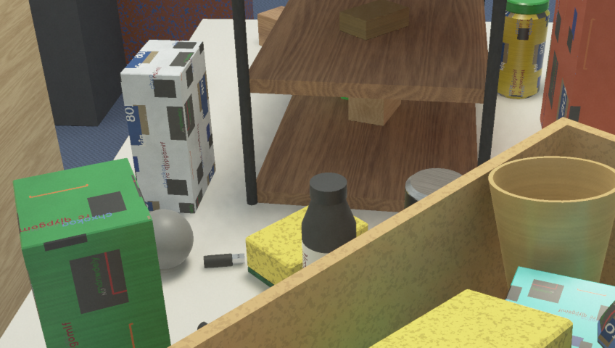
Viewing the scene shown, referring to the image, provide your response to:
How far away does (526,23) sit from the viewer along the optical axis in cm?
100.6

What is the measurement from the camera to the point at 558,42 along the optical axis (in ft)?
2.93

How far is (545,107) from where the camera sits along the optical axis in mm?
972

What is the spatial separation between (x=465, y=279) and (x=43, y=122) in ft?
3.56

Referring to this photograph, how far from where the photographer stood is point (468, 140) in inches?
36.88

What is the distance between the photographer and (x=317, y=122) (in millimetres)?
986

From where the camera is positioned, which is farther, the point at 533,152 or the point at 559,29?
the point at 559,29

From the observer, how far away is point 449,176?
634mm

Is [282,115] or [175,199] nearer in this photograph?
[175,199]

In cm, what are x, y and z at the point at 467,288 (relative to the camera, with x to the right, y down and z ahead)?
(12.4, 8.8, 61.2)

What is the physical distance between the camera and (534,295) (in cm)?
50.0

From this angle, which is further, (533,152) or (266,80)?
(266,80)

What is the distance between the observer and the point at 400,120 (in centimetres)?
98.6

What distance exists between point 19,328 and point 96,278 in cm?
28.1

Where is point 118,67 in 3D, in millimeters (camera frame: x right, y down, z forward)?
(-654, -368, 2742)

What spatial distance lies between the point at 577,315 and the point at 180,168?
0.45 m

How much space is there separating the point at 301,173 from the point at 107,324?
43.3cm
